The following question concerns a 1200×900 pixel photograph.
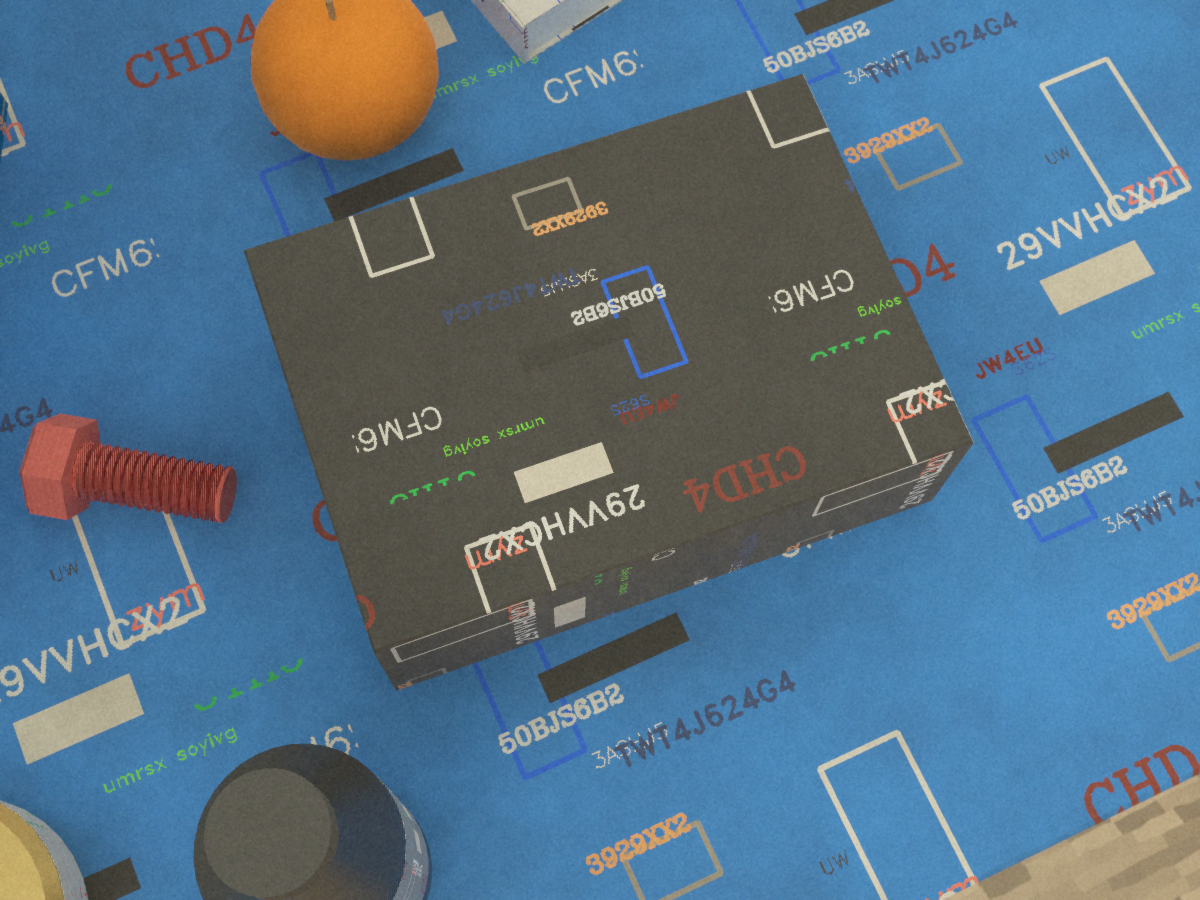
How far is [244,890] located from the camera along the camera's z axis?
1.230 feet

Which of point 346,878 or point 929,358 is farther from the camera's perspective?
point 929,358

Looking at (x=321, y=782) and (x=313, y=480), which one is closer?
(x=321, y=782)

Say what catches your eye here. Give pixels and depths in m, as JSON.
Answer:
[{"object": "bottle", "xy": [308, 832], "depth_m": 0.379}, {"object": "box", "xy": [603, 377], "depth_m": 0.499}]

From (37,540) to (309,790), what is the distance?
0.688 feet

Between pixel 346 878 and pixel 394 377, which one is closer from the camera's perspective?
pixel 346 878

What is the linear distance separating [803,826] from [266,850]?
0.203 m

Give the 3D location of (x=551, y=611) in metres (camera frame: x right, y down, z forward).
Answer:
(-0.015, 0.051, 0.503)

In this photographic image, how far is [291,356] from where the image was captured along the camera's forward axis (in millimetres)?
500

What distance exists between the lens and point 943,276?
22.90 inches

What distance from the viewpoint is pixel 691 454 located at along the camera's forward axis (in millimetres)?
491

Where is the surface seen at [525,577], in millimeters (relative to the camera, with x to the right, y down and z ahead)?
(-22, 38, 478)

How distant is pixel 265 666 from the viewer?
1.747 feet

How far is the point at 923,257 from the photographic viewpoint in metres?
0.584

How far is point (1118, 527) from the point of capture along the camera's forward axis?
552mm

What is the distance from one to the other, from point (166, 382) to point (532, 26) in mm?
187

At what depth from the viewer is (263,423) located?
560 mm

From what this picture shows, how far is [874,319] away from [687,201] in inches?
2.82
